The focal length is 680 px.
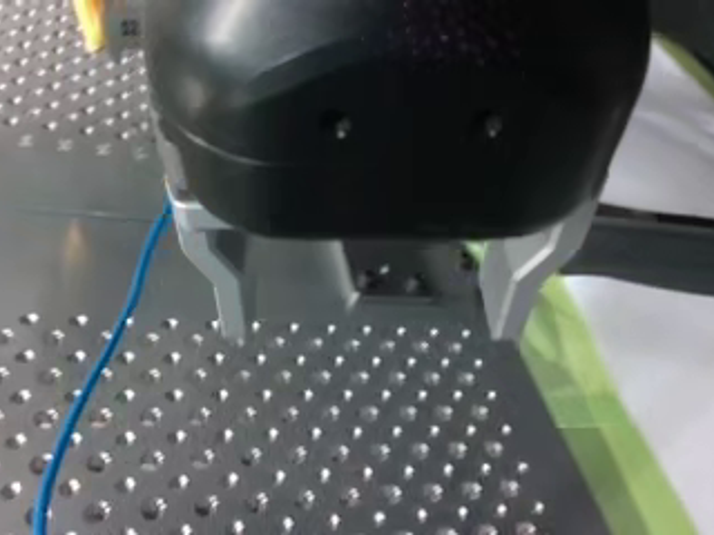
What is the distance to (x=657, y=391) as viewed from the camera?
39.4 cm

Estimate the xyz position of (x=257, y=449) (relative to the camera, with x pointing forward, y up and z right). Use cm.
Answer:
(28.3, -7.7, -4.2)

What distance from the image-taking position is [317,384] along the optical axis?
12.48 inches

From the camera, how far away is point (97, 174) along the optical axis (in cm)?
36.6

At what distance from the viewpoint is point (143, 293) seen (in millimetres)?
320

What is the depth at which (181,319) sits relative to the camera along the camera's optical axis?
1.039 ft

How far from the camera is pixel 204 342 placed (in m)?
0.312

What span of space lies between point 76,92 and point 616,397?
361 mm

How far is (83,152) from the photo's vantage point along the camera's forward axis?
375mm

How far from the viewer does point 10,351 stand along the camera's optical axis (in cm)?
27.6

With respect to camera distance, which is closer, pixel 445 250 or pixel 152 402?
pixel 152 402

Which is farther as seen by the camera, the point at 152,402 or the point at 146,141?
the point at 146,141

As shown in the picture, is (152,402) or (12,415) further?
(152,402)

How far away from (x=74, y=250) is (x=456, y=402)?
202 millimetres

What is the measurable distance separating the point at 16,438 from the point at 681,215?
50.9 cm

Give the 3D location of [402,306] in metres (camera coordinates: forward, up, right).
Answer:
(0.374, -0.022, 0.025)

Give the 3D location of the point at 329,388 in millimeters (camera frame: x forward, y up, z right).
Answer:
(317, -57, -13)

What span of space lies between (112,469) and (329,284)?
0.152m

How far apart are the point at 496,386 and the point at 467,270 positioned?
0.084m

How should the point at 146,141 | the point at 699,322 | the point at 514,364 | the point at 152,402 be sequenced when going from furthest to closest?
the point at 699,322
the point at 146,141
the point at 514,364
the point at 152,402

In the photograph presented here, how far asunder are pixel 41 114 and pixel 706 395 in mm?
419

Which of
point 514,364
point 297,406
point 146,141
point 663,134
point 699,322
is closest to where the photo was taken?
point 297,406

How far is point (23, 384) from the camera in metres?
0.268
